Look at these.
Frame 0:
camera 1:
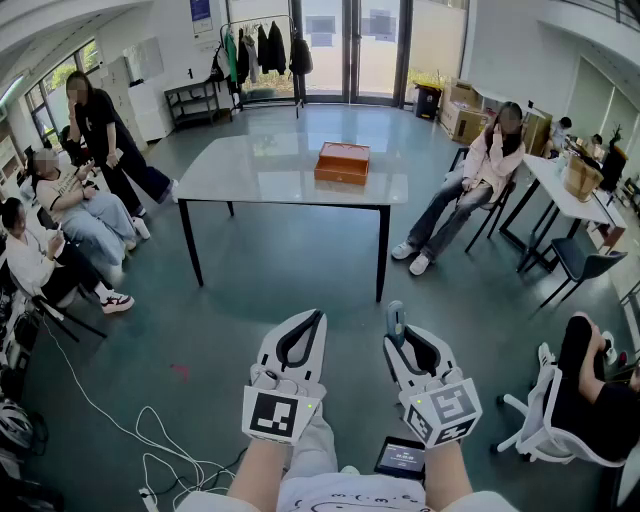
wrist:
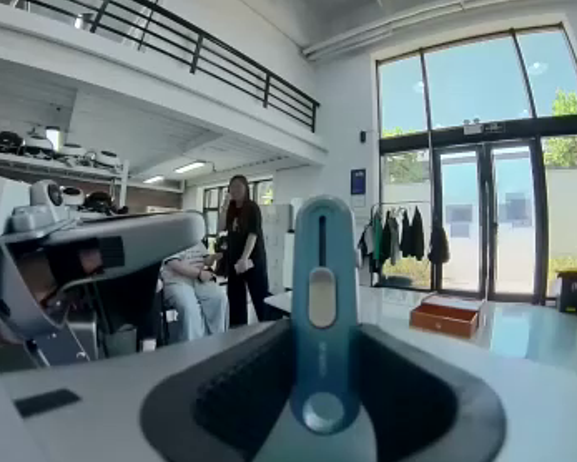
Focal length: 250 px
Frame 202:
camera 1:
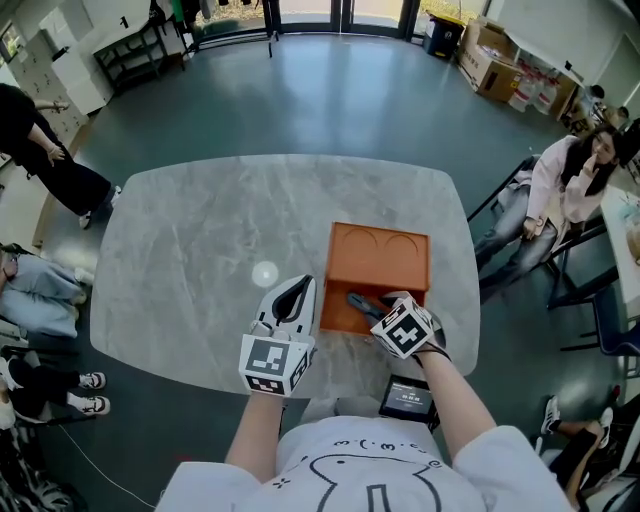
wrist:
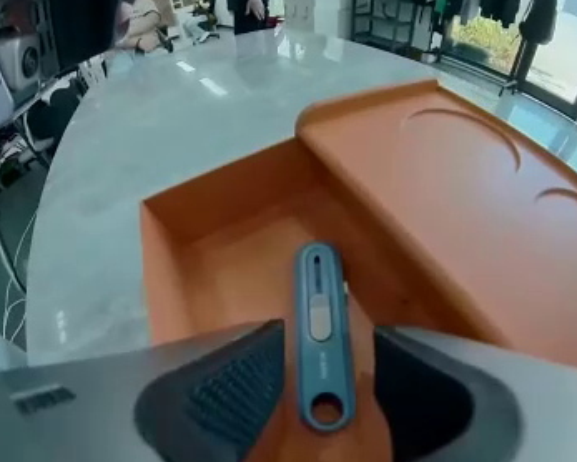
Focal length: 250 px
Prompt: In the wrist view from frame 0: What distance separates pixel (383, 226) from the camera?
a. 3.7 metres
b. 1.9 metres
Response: a

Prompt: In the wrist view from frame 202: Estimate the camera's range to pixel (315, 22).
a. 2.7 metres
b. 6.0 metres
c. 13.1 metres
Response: a

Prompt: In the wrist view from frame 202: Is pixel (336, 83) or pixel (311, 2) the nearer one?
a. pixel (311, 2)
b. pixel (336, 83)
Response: b

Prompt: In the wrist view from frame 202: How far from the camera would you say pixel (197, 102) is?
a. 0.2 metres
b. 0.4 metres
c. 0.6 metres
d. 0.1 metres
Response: b

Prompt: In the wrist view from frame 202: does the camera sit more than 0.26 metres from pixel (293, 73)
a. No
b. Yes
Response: b

